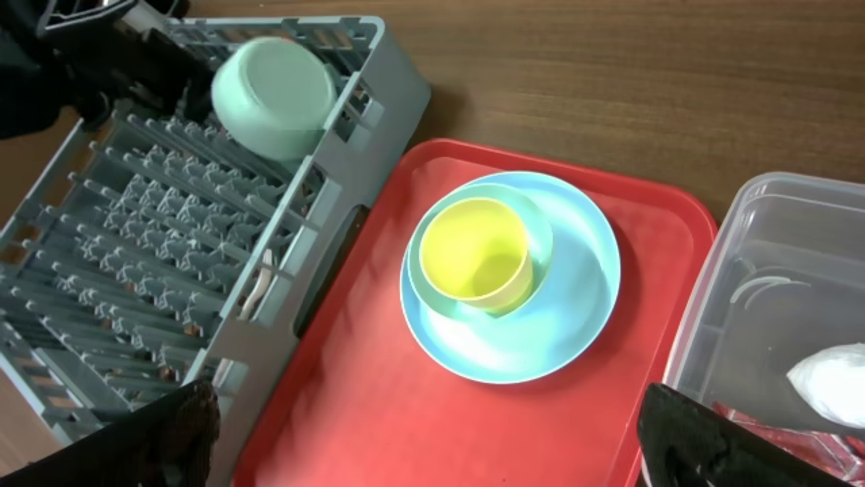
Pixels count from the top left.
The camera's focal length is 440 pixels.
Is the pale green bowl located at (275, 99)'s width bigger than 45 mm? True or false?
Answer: True.
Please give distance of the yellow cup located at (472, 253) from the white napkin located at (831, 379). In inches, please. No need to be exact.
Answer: About 9 in.
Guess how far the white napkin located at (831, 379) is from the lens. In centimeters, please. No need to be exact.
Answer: It's about 24 cm away.
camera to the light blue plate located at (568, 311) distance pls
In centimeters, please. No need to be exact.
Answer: It's about 34 cm away.
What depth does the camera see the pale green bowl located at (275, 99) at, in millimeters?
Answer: Maybe 401 mm.
